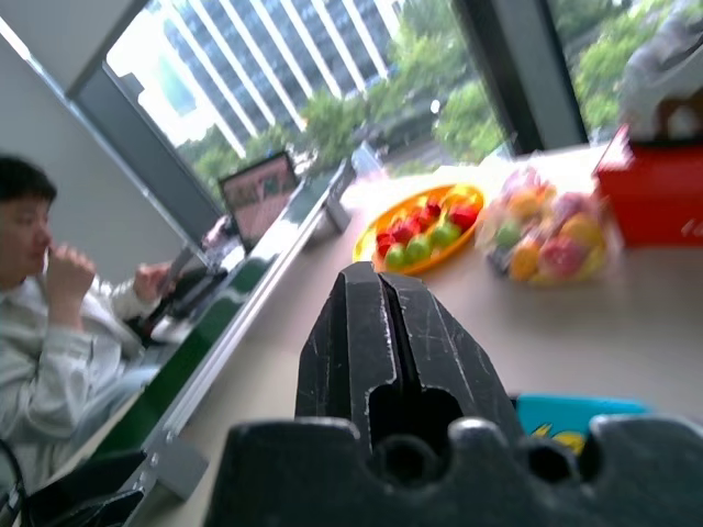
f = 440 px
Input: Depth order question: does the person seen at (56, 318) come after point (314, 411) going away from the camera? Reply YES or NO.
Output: YES
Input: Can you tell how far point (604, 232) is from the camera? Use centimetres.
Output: 36.5cm
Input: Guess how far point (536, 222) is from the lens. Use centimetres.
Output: 39.8cm
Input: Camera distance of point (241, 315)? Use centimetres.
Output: 54.2cm
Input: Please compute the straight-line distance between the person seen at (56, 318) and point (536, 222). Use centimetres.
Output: 89.9cm
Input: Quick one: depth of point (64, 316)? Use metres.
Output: 0.862m
